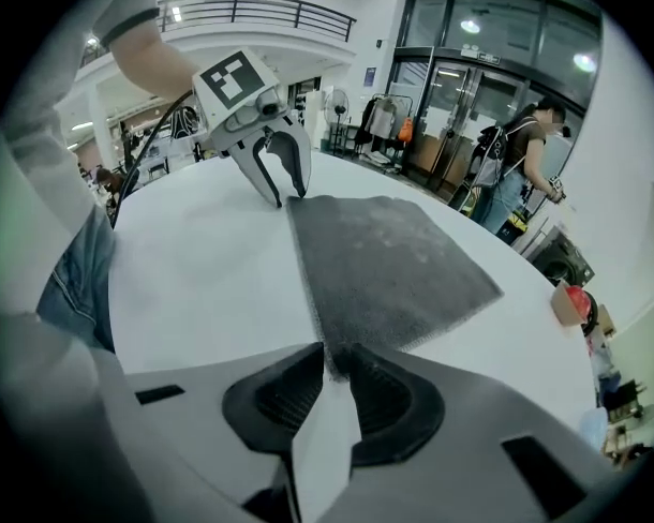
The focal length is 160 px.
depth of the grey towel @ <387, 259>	7.3 in.
